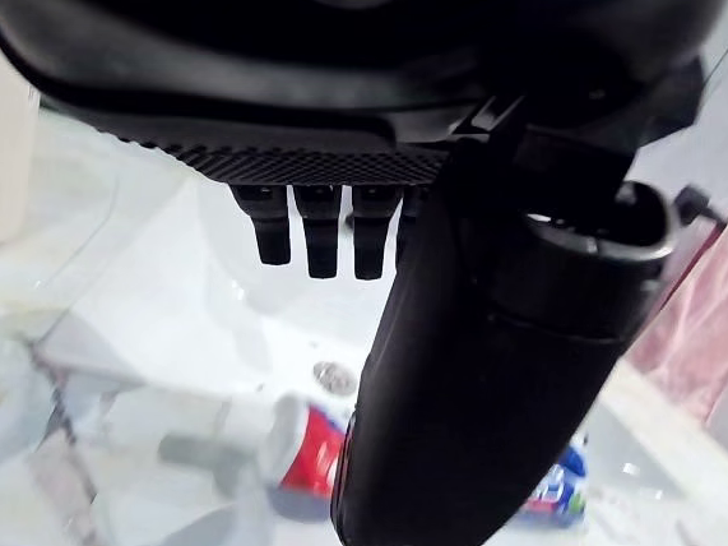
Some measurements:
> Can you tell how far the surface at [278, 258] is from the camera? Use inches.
Approximately 5.8 in
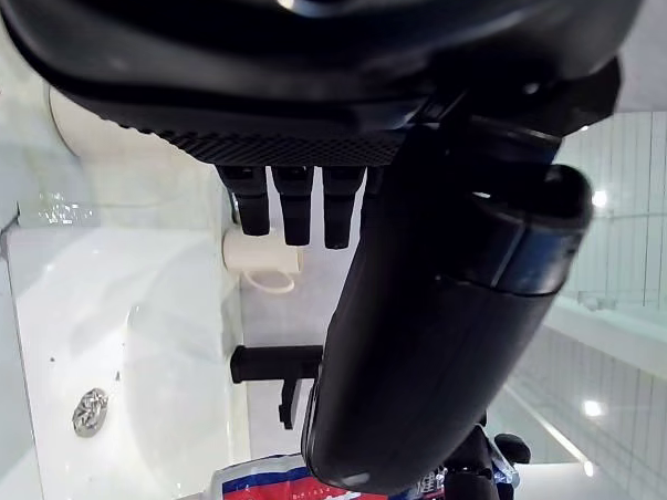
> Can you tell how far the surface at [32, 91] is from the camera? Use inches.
Approximately 8.2 in
